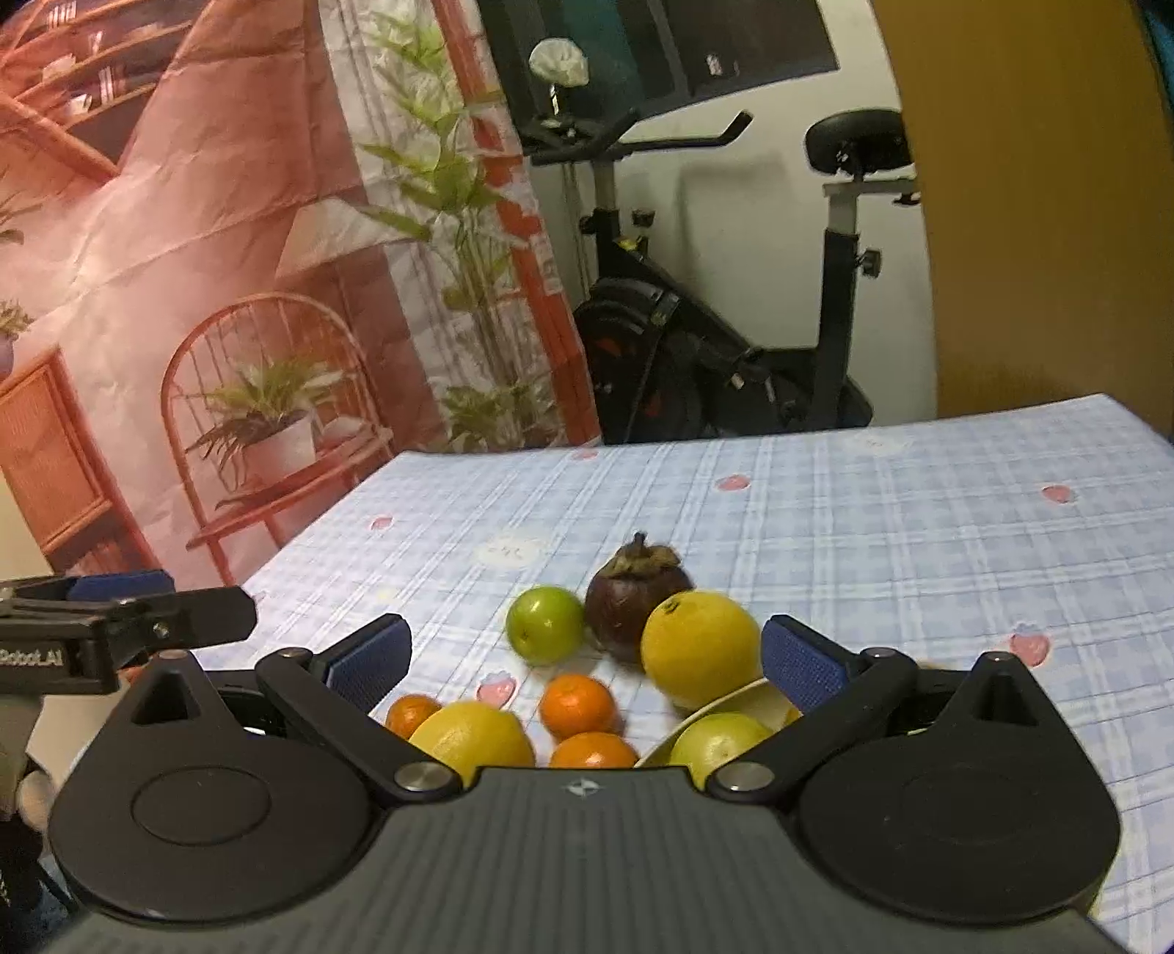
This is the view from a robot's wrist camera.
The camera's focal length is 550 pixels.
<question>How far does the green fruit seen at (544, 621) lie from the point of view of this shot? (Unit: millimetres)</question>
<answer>Approx. 274 millimetres</answer>
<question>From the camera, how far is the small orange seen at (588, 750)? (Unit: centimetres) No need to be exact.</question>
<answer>Approx. 20 centimetres</answer>
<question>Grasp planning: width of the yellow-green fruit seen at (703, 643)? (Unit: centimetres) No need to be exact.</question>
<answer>Approx. 5 centimetres</answer>
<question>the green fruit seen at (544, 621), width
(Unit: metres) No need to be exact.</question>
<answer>Approx. 0.04 metres</answer>
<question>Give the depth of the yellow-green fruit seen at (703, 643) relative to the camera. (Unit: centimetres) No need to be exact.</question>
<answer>Approx. 21 centimetres</answer>
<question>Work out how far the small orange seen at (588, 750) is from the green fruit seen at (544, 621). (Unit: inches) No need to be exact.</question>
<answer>Approx. 3 inches</answer>
